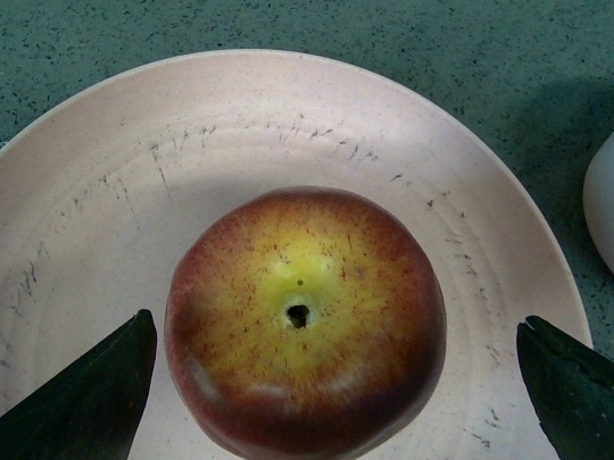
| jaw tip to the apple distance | 0.6 cm |
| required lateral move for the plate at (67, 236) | left |
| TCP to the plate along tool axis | 7.0 cm |
